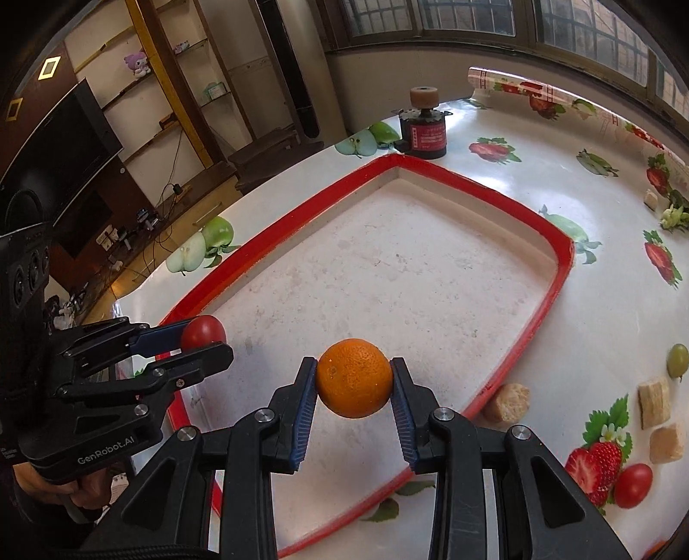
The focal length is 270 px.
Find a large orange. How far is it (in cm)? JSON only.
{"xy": [352, 372], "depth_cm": 10.1}
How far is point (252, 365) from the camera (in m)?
0.180
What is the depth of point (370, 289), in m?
0.195
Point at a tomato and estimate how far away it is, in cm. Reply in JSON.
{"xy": [204, 329], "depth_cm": 14.4}
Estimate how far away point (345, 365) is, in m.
0.103
